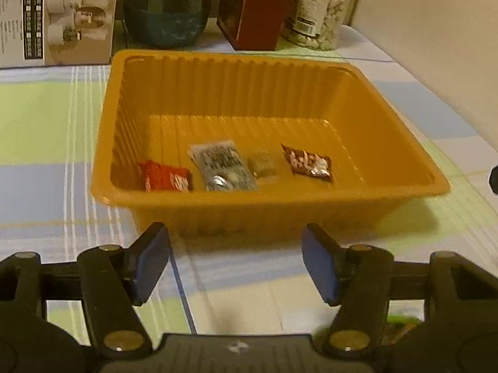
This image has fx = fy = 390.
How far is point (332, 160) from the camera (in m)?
0.388
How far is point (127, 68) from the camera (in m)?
0.363
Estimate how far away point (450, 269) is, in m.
0.083
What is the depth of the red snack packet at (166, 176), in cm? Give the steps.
Physical size ~ 4.0 cm
Edges: (142, 176), (191, 176)
Size in the image = 191 - 142 = 49 px
Distance = focal length * physical size / size in the image = 390 * 4.0 / 49 = 31.8 cm
